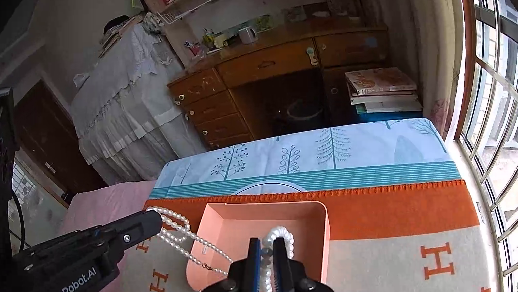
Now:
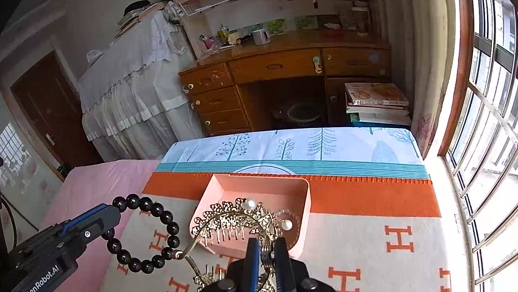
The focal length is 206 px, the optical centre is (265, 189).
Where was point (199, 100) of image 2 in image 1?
[192, 110]
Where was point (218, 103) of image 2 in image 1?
[212, 111]
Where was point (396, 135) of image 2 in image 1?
[416, 127]
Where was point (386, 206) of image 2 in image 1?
[420, 220]
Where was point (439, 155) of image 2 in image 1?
[453, 140]
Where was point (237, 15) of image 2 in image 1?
[221, 16]
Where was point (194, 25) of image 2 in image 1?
[177, 33]
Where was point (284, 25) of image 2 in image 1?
[271, 20]
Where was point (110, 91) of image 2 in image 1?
[101, 112]
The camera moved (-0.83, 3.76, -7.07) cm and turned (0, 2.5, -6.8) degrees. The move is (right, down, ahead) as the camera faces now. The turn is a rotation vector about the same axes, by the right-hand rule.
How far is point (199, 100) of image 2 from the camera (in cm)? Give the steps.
In image 1: (192, 110)
Lens distortion: too large to triangulate
Estimated depth ~ 119.1 cm
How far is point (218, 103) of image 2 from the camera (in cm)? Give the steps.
In image 1: (212, 111)
Lens distortion: too large to triangulate
Estimated depth ~ 118.6 cm
